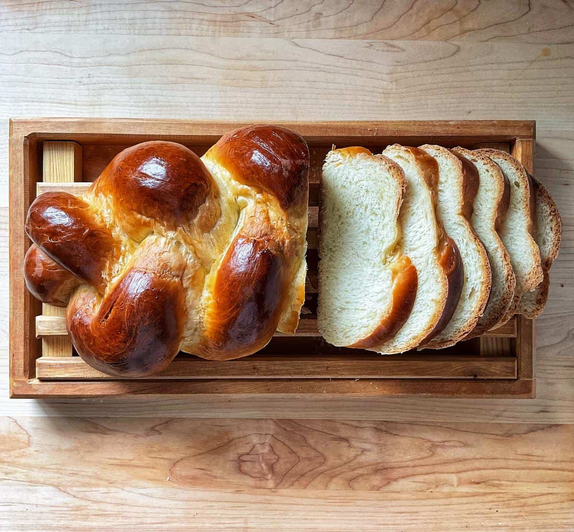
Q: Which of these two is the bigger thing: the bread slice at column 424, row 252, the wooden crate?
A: wooden crate
